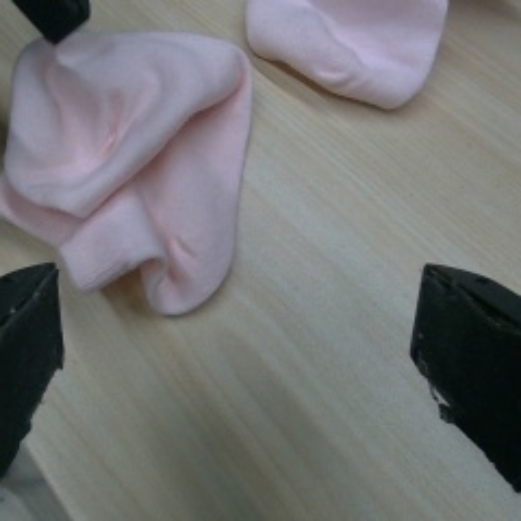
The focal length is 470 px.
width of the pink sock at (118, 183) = 76 mm
